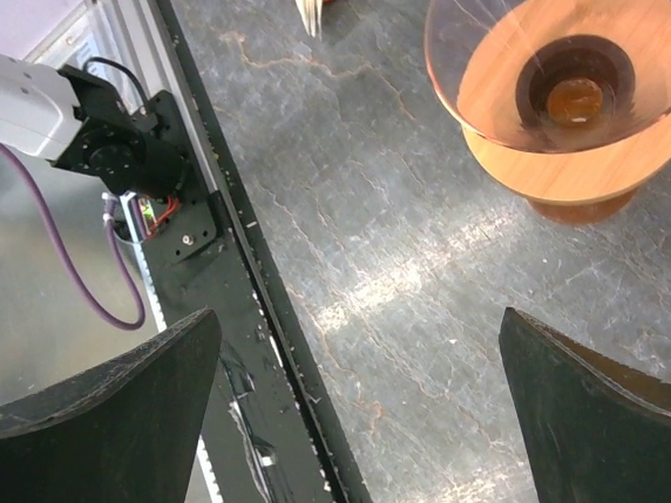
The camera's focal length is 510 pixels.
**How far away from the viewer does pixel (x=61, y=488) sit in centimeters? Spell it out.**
Seven centimetres.

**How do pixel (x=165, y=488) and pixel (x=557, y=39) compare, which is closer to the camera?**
Pixel (x=165, y=488).

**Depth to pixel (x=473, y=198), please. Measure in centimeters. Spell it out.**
Forty-two centimetres.

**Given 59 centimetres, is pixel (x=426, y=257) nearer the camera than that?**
Yes.

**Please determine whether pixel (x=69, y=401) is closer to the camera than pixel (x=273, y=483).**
Yes.

